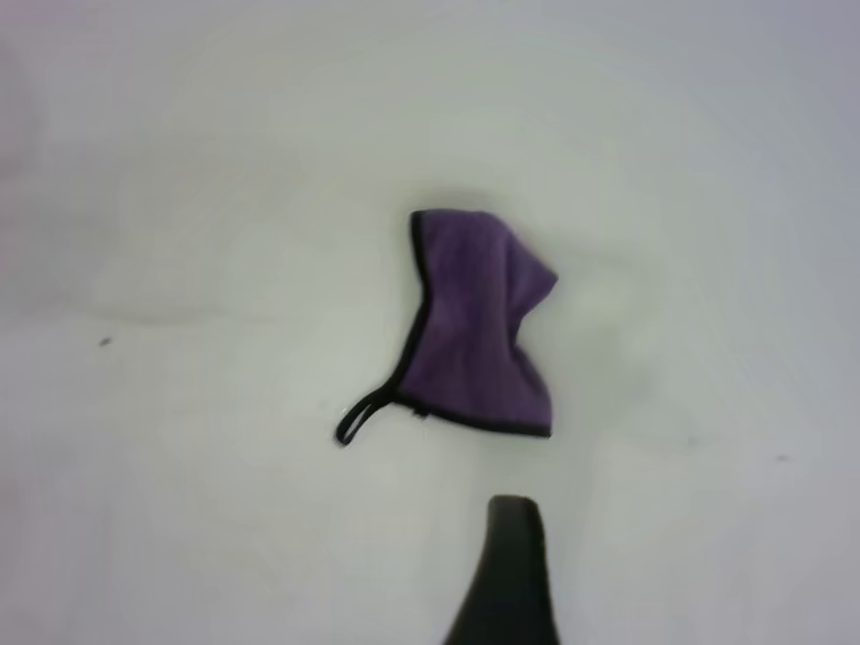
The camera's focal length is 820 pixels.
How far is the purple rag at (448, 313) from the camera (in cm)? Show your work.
Actual span ≈ 13.0 cm
Edges: (444, 418), (453, 210)
Apparent span = √((453 - 444)² + (418 - 210)²) = 208 px
Depth = focal length · actual span / apparent span = 820 · 13.0 / 208 = 51.2 cm
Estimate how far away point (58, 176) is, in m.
0.499
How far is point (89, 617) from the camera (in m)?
0.510
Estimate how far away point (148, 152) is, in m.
0.500
